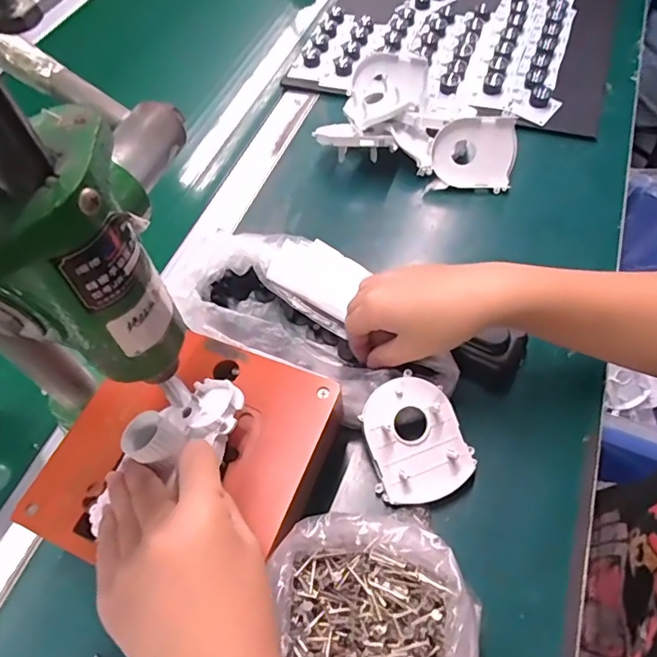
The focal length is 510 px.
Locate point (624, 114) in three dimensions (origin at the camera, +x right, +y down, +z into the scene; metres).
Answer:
(0.321, -0.232, 0.555)

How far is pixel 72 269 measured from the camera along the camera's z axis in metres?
0.167

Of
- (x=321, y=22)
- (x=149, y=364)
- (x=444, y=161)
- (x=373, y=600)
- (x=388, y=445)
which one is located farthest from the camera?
(x=321, y=22)

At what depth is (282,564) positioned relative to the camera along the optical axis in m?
0.272

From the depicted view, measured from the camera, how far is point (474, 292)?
0.330m

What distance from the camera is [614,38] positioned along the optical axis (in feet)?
2.058

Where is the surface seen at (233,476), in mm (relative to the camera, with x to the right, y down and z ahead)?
(-57, 89, 307)

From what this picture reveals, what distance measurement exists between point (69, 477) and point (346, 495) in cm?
17.9

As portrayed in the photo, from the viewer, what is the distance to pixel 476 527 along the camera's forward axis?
0.347 metres

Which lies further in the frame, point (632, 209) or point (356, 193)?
point (632, 209)

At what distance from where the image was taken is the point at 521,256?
479 mm

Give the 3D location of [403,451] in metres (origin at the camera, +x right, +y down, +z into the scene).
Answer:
(0.052, 0.084, 0.351)

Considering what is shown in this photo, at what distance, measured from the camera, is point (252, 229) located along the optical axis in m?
0.534

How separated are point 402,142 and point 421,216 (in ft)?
0.271

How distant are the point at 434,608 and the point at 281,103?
552mm

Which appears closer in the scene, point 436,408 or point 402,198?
point 436,408

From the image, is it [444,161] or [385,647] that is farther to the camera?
[444,161]

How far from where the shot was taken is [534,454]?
38.2 centimetres

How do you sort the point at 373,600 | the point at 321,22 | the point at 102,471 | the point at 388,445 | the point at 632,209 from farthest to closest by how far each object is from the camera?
the point at 632,209 → the point at 321,22 → the point at 388,445 → the point at 102,471 → the point at 373,600

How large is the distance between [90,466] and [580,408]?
35.3 cm

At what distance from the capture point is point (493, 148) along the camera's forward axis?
49.9cm

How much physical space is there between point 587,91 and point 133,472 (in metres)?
0.598

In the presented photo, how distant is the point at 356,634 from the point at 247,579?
0.071 m
